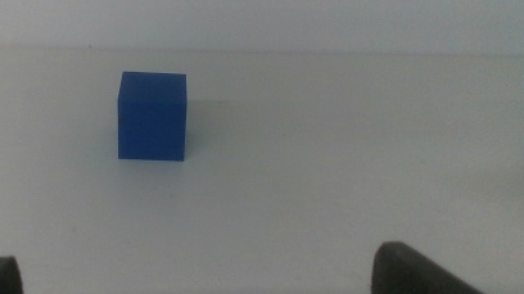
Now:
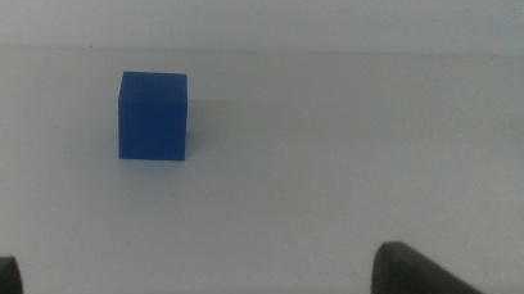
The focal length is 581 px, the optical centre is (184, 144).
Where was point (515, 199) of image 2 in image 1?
[516, 199]
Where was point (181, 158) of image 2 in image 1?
[181, 158]
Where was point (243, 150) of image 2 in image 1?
[243, 150]
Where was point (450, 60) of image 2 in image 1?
[450, 60]
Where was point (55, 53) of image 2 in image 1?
[55, 53]
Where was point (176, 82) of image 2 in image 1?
[176, 83]
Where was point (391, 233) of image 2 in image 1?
[390, 233]
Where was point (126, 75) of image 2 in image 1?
[125, 75]
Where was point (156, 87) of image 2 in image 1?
[155, 87]
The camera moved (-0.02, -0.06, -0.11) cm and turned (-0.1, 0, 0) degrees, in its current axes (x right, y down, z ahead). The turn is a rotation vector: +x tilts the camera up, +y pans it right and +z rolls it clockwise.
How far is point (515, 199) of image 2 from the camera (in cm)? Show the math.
Same point in image 1: (516, 199)
Lens distortion: small
Without the rotation = (516, 199) rotated by (0.1, 0, 0) degrees = (516, 198)
Shift in x = 516 - 515 = 1 px, too small to triangulate
Depth: about 41.8 cm
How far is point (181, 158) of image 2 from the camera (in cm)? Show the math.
Same point in image 1: (181, 158)
Lens distortion: small
Without the rotation = (181, 158) rotated by (0.1, 0, 0) degrees = (181, 157)
Shift in y = 157 - 158 = -1 px, too small to triangulate
Depth: about 44.2 cm
